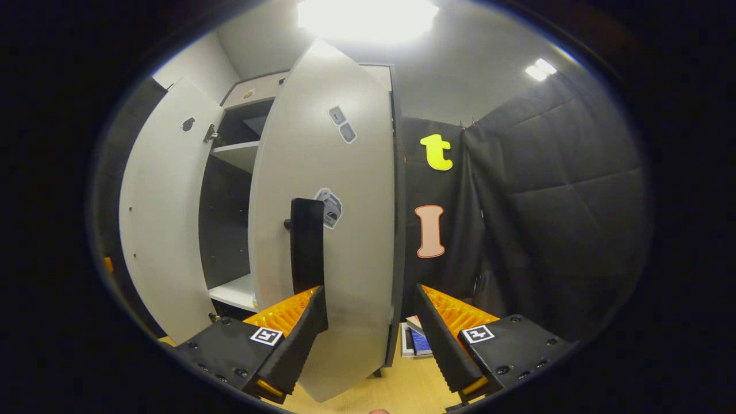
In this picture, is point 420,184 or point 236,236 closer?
point 236,236

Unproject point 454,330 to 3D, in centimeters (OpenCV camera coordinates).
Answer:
(4.7, 7.5, 7.3)

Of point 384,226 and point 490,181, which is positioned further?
point 490,181

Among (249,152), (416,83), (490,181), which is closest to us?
(249,152)

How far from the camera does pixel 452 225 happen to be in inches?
36.72

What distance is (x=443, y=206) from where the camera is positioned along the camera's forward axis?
0.950 meters

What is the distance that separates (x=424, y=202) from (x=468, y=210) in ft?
0.906

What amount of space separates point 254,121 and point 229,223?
1.271 ft

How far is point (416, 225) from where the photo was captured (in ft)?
3.032

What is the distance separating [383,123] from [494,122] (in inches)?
34.74

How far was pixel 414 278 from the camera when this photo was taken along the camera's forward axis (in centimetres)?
87.8

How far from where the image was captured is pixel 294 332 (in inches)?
2.84

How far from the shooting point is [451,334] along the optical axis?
0.068 metres

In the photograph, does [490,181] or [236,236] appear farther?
[490,181]

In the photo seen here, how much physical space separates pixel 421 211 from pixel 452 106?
94.7 centimetres

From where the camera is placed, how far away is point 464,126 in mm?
1078

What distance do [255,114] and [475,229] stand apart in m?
1.153

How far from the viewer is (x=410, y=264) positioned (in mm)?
888

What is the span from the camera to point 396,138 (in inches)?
12.56

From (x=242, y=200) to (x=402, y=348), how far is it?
2.870ft

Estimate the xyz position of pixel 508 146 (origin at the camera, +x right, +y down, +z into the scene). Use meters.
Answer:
(0.682, -0.360, 0.657)

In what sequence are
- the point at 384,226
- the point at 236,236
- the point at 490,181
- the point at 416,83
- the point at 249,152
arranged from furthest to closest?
the point at 416,83 > the point at 490,181 > the point at 236,236 > the point at 249,152 > the point at 384,226

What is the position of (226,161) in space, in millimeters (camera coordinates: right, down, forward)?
(-431, -172, 410)
